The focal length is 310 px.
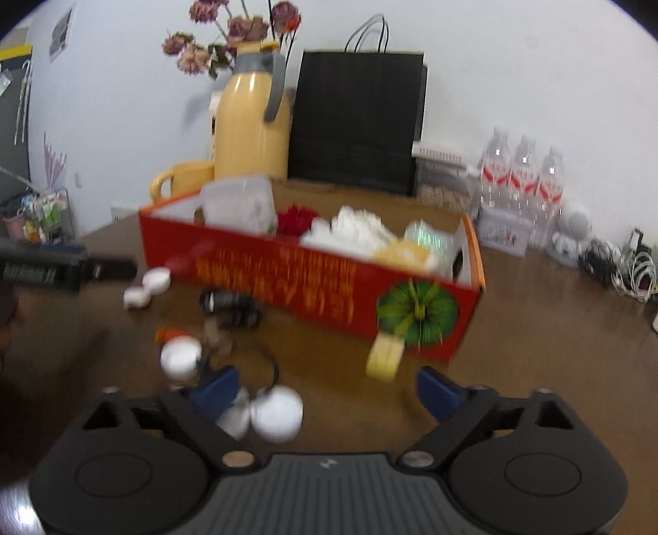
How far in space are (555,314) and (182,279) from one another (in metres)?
0.444

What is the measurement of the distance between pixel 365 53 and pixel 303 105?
0.556 ft

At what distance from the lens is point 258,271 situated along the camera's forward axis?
243mm

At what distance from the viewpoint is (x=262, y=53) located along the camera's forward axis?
1.294 ft

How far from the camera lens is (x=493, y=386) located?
0.681 feet

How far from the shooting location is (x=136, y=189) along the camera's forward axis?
3.194 ft

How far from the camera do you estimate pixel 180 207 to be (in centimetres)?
32.3

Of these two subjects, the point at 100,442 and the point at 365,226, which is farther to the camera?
the point at 365,226

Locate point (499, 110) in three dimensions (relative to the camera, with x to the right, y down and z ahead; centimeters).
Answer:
(35.7, -39.2, 48.0)

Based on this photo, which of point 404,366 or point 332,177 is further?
point 332,177

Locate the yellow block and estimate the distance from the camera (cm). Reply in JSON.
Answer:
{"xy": [385, 357], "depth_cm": 21.0}

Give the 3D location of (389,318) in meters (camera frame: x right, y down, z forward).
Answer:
(0.044, 0.016, 0.221)

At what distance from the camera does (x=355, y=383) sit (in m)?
0.202

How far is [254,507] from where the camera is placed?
0.042m

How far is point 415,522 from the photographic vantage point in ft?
0.126

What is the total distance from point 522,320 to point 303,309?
24.1cm

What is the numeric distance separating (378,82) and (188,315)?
0.514m

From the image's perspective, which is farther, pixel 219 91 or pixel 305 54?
pixel 219 91
